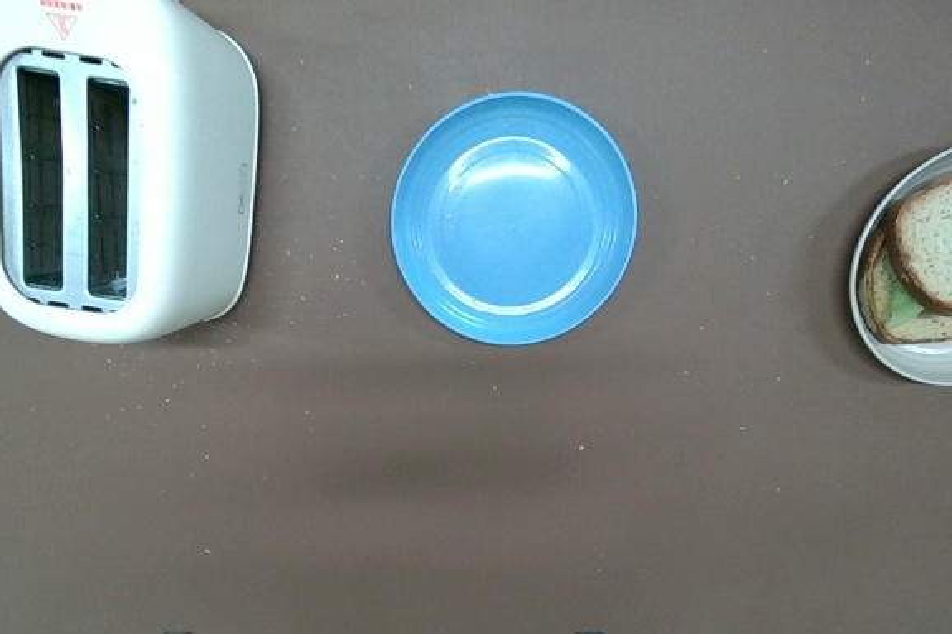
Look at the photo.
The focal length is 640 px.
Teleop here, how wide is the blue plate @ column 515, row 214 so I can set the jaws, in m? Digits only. 0.197
